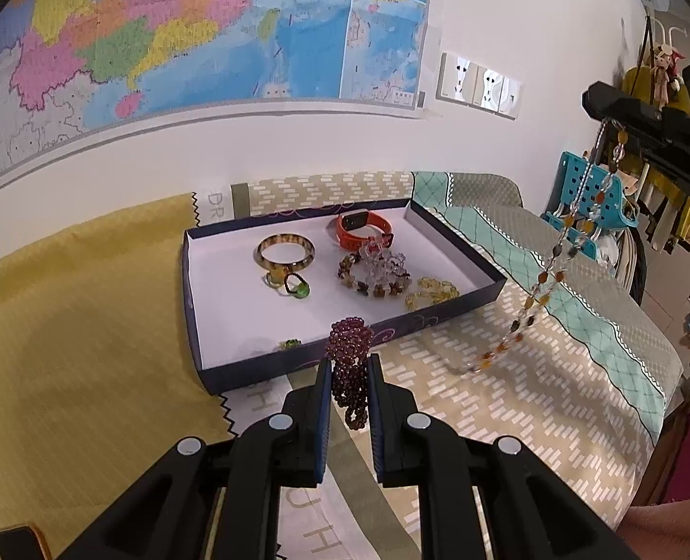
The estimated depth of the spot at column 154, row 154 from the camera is 28.9 cm.
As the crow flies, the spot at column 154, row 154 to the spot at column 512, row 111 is 66.5 cm.
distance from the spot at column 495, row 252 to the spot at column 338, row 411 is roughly 30.3 cm
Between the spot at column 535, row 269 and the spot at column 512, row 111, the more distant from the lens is the spot at column 512, row 111.
